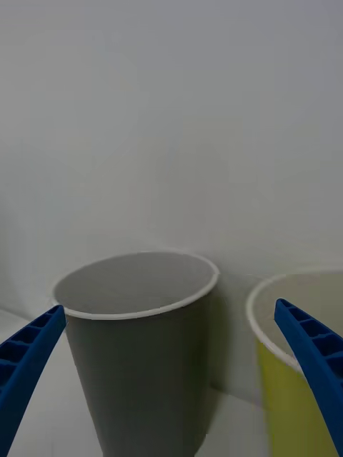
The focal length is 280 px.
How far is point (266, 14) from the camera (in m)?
0.298
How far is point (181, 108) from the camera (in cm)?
37.8
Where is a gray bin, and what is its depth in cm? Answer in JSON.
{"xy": [136, 357], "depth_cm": 27.5}
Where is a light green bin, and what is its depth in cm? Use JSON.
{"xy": [285, 385], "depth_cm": 19.4}
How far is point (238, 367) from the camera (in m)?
0.430
